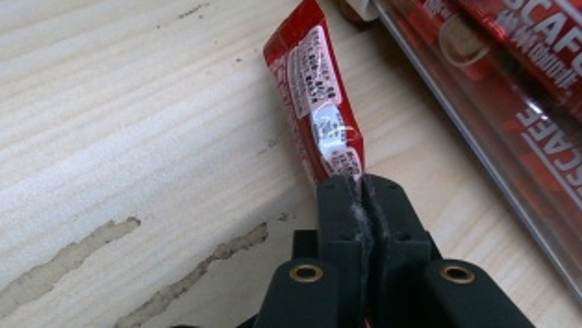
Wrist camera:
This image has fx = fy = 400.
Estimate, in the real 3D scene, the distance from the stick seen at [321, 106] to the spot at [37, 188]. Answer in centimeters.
8.6 cm

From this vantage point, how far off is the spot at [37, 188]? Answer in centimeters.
12.1 cm

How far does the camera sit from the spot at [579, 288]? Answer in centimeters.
11.7 cm

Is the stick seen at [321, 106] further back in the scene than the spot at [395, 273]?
Yes

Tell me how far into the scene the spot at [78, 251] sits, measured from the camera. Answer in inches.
4.5 in

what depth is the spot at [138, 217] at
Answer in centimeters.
12.0 cm

